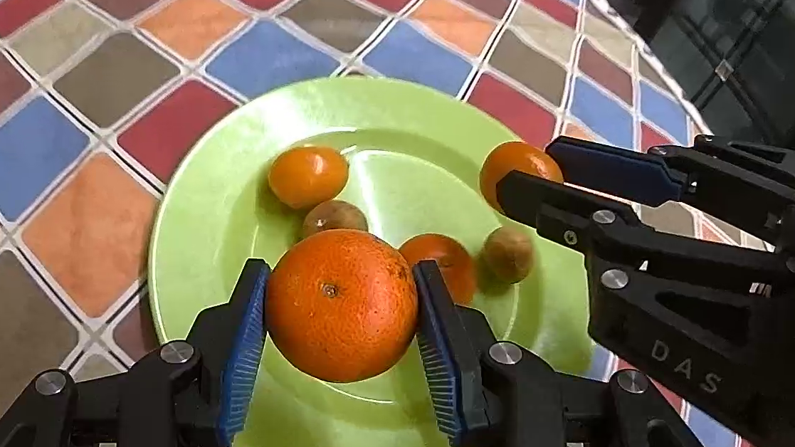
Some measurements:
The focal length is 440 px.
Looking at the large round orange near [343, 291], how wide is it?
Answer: 0.037 m
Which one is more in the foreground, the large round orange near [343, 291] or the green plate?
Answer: the large round orange
